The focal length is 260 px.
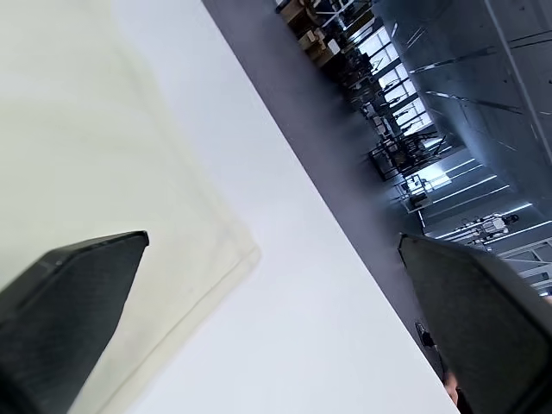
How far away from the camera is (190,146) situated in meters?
0.21

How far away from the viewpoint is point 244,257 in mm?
202

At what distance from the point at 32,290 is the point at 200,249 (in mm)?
123

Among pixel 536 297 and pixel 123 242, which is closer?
pixel 536 297

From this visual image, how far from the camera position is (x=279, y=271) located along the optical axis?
22.5 centimetres

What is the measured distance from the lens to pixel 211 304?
6.32 inches

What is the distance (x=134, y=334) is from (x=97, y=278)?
64 millimetres

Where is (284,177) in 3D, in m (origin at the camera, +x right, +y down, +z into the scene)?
(0.011, -0.054, 0.314)

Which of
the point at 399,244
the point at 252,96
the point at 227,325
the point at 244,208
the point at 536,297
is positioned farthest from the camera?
the point at 252,96

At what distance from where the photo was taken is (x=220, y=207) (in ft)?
0.68

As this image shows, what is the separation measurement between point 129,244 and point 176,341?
0.07 meters

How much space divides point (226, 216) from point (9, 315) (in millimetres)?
164

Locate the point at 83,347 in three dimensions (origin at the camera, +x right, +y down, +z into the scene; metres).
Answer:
(-0.050, 0.032, 0.067)

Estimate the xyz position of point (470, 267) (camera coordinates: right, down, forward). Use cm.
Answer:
(4.6, 1.1, 6.2)

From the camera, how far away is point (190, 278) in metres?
0.16

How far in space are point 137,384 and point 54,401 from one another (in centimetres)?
6.2

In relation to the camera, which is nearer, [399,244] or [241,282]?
[399,244]

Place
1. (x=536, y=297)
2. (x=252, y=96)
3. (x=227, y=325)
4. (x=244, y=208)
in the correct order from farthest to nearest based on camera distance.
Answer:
1. (x=252, y=96)
2. (x=244, y=208)
3. (x=227, y=325)
4. (x=536, y=297)

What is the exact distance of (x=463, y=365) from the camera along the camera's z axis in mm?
65

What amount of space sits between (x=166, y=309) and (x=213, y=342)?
0.03 m

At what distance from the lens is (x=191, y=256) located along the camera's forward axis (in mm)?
165

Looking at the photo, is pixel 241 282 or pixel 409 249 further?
pixel 241 282

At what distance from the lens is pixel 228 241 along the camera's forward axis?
7.72 inches
